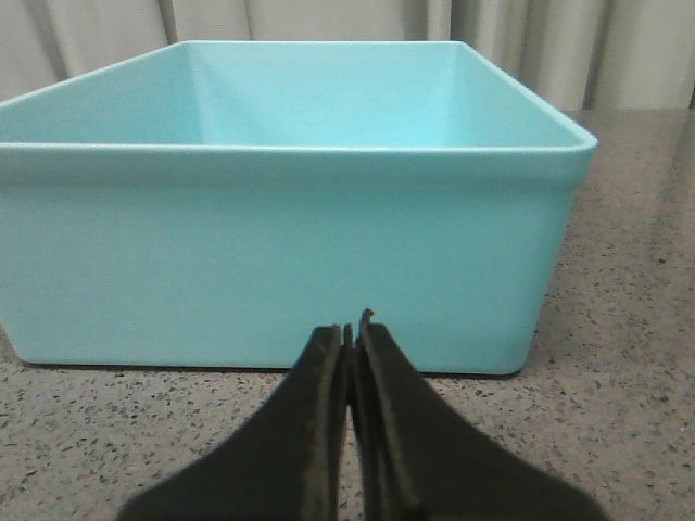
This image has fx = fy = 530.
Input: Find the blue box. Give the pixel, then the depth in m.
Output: (272, 250), 0.192 m
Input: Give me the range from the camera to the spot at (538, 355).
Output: Its depth is about 0.235 m.
